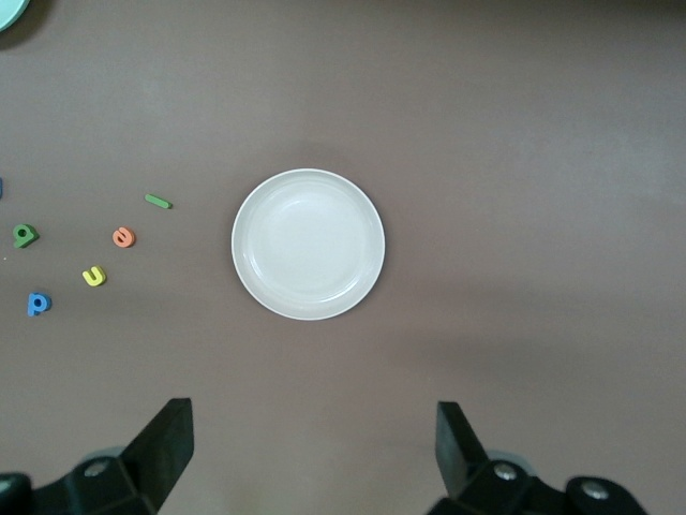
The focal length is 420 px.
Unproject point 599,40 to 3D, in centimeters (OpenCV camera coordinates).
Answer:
(31.8, -27.4, 51.4)

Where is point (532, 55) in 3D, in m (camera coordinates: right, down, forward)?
(0.234, -0.256, 0.517)

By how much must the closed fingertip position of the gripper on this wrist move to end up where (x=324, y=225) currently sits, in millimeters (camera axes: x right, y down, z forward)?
(-18, -104, 388)

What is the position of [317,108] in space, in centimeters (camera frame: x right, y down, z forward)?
(-3.6, -19.2, 53.0)

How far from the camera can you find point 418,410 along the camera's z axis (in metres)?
0.601

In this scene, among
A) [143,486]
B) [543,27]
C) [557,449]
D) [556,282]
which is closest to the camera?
[143,486]

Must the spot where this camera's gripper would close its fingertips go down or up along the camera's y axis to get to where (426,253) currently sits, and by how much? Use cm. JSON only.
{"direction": "up", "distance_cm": 6.7}

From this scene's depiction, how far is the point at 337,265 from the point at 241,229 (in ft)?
0.441

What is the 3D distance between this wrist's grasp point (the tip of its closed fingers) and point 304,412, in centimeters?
47.3

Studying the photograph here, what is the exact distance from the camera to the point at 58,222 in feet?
1.830

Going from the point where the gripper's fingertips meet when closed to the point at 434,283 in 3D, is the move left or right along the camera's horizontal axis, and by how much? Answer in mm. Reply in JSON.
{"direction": "right", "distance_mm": 133}

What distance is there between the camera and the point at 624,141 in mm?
534

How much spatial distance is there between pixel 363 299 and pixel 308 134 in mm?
232

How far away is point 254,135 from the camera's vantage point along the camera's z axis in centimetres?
53.6

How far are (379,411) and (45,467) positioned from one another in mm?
515

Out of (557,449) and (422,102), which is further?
(557,449)

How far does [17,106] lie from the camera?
0.531 m

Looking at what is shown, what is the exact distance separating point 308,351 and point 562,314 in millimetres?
359

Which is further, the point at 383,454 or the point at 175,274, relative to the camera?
the point at 383,454

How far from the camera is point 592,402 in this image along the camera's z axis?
0.596 metres

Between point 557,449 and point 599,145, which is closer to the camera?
point 599,145

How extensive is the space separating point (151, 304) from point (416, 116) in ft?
1.446

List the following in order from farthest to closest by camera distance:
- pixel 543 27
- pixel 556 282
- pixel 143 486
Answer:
pixel 556 282 > pixel 543 27 > pixel 143 486

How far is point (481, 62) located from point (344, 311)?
36.3 centimetres

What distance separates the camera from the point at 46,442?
61.7cm

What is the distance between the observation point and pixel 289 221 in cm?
55.1

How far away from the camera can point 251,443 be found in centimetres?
61.4
